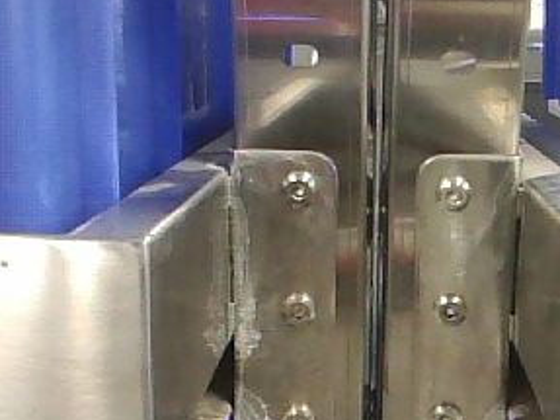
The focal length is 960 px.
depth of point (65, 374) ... 24.3 centimetres.
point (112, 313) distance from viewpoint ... 24.0 centimetres.
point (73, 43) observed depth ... 30.0 centimetres.
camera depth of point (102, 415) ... 24.4 centimetres.
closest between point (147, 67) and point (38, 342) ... Point (38, 342).
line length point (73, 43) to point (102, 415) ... 11.7 centimetres.
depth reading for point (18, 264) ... 23.9 centimetres.
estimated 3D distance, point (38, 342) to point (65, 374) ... 1.0 centimetres.
